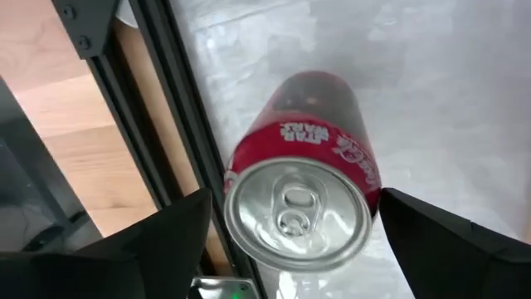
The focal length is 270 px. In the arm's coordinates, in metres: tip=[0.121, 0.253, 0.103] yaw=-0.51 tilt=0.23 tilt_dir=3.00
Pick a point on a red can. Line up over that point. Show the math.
Red can: pixel (299, 208)
Where the gripper would land: (292, 198)
Gap right in the image ≈ 0.004 m
Gap up in the image ≈ 0.006 m (measured parallel to the ground, though from here the point appears below the landing spot)
Image right, in the arm's axes = (cos(yaw), sin(yaw)) = (cos(-0.51), sin(-0.51)) = (0.873, -0.488)
Image up, in the arm's axes = (-sin(yaw), cos(yaw)) = (0.488, 0.873)
Move = gap right × image right + gap up × image up = 0.004 × (0.873, -0.488) + 0.006 × (0.488, 0.873) = (0.006, 0.003) m
New position = tip + move = (0.121, 0.253) + (0.006, 0.003) = (0.127, 0.256) m
Length of the move = √(0.006² + 0.003²) = 0.007 m
Lined up to begin with (within 0.02 m)? 0.007 < 0.02, so yes
